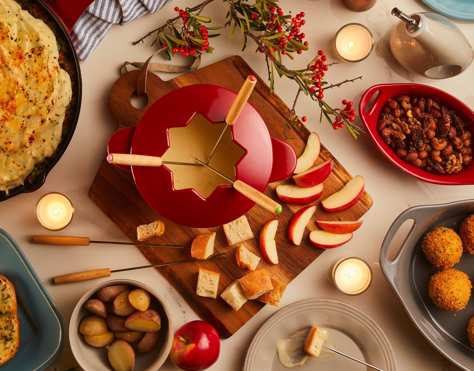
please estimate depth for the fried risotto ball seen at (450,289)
0.66 meters.
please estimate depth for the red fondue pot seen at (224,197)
0.55 meters.
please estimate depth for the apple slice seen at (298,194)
0.66 meters.
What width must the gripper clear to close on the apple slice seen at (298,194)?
0.03 meters.
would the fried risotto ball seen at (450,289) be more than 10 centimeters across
No.
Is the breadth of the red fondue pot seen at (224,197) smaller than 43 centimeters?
Yes.
